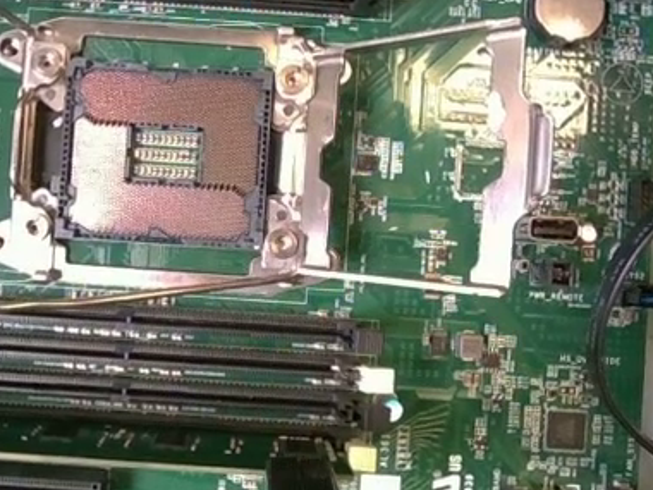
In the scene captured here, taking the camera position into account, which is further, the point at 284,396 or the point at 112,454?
the point at 284,396

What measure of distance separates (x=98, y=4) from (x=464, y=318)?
141 mm

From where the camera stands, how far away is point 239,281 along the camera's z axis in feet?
0.60

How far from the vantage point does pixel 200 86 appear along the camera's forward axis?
19.1 cm

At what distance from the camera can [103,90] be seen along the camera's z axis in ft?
0.61

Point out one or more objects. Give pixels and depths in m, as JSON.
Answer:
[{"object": "empty processor socket", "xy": [157, 152], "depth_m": 0.190}, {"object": "round coin battery", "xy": [564, 4], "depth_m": 0.200}]

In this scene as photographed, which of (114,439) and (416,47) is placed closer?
(114,439)

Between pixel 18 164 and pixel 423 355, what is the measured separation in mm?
128

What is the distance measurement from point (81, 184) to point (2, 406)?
0.07 meters

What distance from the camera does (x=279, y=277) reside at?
0.19 metres

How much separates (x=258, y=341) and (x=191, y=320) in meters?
0.02

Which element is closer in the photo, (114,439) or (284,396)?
(114,439)

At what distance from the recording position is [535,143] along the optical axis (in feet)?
0.48

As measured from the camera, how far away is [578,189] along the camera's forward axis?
0.680 feet

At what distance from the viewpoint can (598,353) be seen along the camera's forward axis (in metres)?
0.16

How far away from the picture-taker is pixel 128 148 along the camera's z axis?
7.39 inches

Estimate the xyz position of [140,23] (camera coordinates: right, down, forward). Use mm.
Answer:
(-54, -65, 190)

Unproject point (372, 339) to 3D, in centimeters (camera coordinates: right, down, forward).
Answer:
(1.1, 2.4, 17.9)
